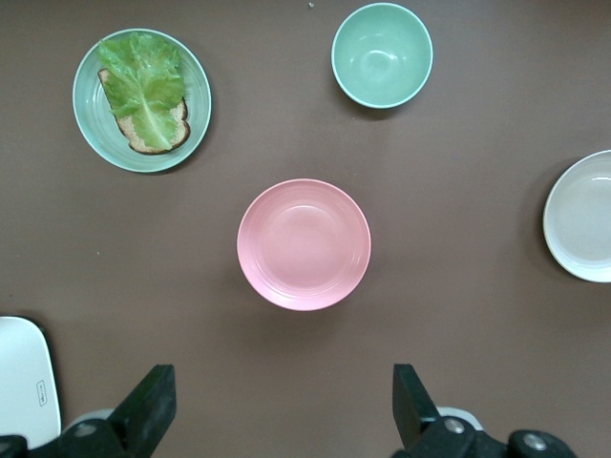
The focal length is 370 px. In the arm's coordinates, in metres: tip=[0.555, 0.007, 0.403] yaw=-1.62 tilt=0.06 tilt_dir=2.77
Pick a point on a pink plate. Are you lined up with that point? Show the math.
Pink plate: pixel (304, 239)
Where the gripper would land: (307, 234)
Offset right in the image ≈ -0.005 m
Offset up in the image ≈ -0.007 m
Image right, in the arm's axes = (cos(yaw), sin(yaw)) = (cos(-1.62), sin(-1.62)) = (-0.049, -0.999)
Image up, in the arm's axes = (-sin(yaw), cos(yaw)) = (0.999, -0.049)
Move = offset right * image right + offset up * image up = -0.005 * (-0.049, -0.999) + (-0.007) * (0.999, -0.049) = (-0.007, 0.005) m
Target = tip + move = (0.555, 0.007) + (-0.007, 0.005) = (0.548, 0.012) m
Length of the move = sqrt((-0.007)^2 + 0.005^2) = 0.009 m
Lined up (within 0.02 m)? 0.009 < 0.02, so yes
